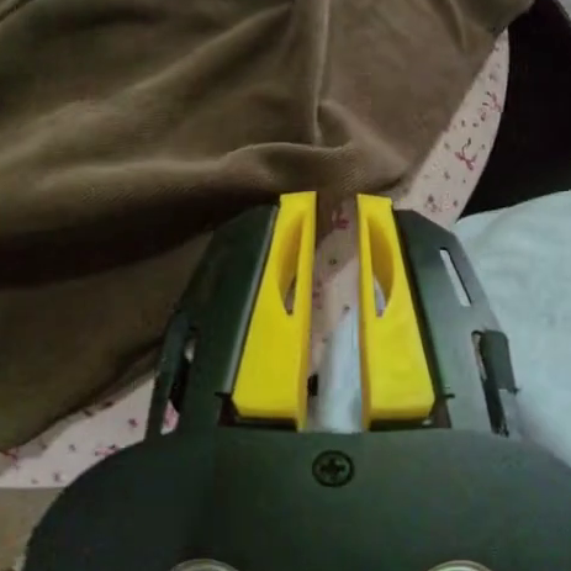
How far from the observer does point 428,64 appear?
260 mm

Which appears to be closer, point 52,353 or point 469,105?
point 52,353

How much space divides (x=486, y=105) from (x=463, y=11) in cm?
12.2

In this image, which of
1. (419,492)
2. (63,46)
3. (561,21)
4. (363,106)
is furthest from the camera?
(561,21)

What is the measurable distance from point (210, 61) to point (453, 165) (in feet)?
0.726

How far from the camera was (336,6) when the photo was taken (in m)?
0.227

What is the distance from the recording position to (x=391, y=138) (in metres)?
0.248

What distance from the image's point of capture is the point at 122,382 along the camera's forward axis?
198mm

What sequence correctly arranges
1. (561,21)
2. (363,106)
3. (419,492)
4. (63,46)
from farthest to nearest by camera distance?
(561,21) → (363,106) → (63,46) → (419,492)

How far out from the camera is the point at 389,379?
0.232ft

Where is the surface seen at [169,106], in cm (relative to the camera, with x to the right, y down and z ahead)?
(-7.6, -10.6, 19.1)

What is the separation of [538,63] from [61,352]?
0.621 m

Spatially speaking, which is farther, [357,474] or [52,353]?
[52,353]

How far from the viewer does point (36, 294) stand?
174 millimetres

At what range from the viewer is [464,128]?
0.276 metres

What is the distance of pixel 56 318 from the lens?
17.8cm

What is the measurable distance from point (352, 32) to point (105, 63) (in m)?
0.200

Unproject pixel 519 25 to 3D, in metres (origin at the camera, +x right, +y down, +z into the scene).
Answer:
(0.330, -0.355, 0.319)

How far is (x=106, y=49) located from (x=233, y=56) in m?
0.089

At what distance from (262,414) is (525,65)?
0.519 metres

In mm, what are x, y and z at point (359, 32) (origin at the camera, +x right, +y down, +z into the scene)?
(59, -213, 237)

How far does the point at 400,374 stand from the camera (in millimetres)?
71

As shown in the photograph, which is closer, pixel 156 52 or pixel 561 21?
pixel 156 52
